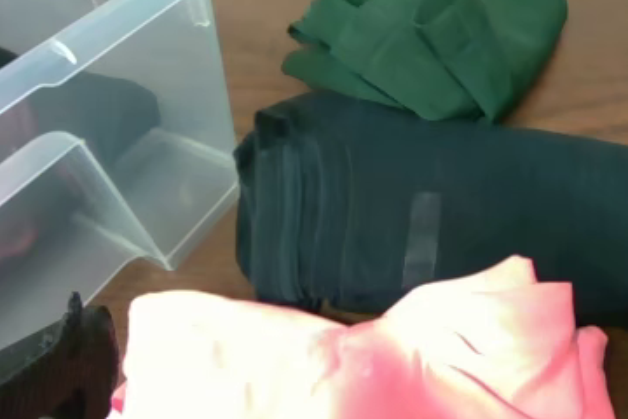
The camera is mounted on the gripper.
Is the gripper lined up with the green garment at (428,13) to within 3.6 cm?
[A] No
[B] Yes
=> B
